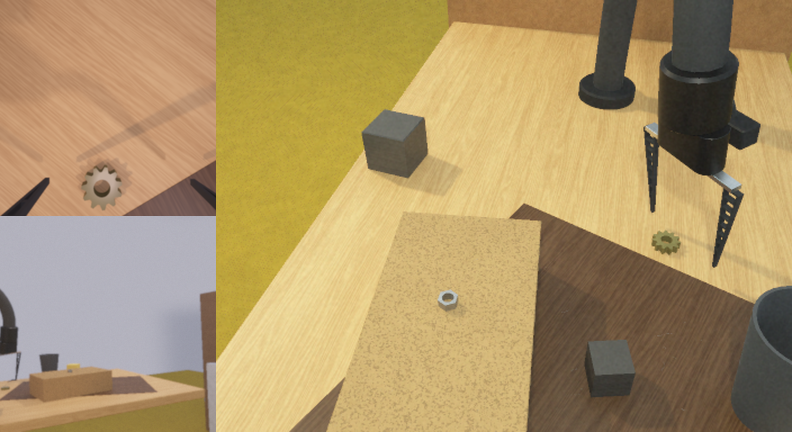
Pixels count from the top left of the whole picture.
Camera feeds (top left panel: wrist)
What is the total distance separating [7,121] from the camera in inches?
5.26

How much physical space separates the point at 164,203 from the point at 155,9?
6.92 inches

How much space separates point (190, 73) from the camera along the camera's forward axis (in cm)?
14.6

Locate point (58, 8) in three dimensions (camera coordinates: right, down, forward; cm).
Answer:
(-4.6, -9.3, 14.9)

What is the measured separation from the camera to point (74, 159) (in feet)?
0.43

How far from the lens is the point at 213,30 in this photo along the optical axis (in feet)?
0.50

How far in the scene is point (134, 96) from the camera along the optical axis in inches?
5.56

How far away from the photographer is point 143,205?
129 mm

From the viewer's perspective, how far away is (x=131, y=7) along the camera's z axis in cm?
15.2

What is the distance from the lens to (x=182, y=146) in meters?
0.14

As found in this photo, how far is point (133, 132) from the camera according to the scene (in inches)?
5.40

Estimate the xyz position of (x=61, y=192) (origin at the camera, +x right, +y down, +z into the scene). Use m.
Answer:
(-0.038, 0.070, 0.128)

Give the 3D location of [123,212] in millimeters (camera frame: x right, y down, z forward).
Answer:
(13, 87, 128)

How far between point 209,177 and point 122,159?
76mm

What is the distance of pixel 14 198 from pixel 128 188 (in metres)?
0.09
